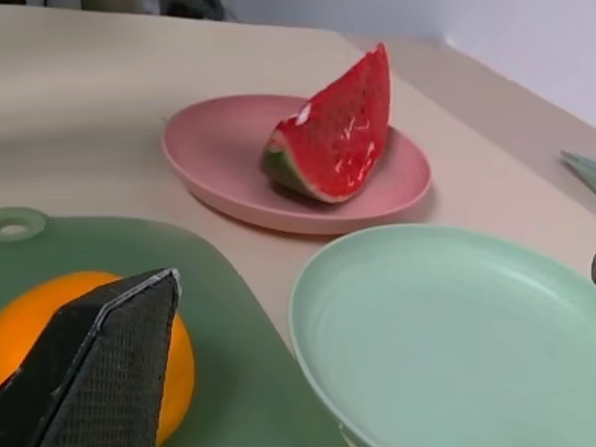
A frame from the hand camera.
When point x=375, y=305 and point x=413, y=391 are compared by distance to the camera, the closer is point x=413, y=391.
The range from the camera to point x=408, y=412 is 27 centimetres.
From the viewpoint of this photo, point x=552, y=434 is 28 centimetres away.
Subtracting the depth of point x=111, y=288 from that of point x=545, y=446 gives 18 centimetres.
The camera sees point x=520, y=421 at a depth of 28 centimetres.
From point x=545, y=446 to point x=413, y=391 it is 7 centimetres.
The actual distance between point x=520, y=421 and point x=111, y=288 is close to 25 centimetres.
